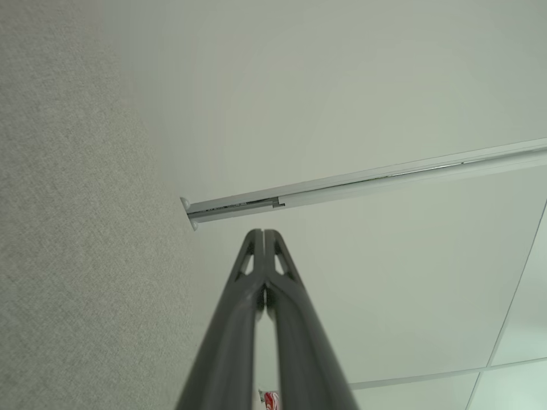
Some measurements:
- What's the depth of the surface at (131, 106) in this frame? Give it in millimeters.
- 303 millimeters from the camera.
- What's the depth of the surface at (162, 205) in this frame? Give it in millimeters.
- 326 millimeters from the camera.
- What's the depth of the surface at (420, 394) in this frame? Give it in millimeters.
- 1186 millimeters from the camera.
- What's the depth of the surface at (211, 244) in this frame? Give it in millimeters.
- 825 millimeters from the camera.
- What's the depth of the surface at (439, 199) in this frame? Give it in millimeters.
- 723 millimeters from the camera.
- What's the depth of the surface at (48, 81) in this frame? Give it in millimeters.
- 191 millimeters from the camera.
